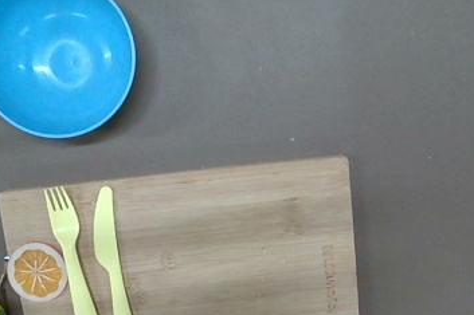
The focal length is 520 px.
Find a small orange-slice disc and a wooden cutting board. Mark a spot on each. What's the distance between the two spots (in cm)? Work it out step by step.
Small orange-slice disc: pixel (36, 267), depth ~ 48.9 cm
Wooden cutting board: pixel (237, 254), depth ~ 49.6 cm
Gap in the image plane ~ 18.9 cm
Depth gap = 49.6 - 48.9 = 0.7 cm
Straight-line distance = sqrt(gap in the image plane**2 + depth gap**2) = sqrt(18.9**2 + 0.7**2) = 18.9 cm
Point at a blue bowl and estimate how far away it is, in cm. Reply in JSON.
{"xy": [55, 59], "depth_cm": 46.5}
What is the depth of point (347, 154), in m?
0.499
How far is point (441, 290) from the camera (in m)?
0.522
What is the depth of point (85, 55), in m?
0.465
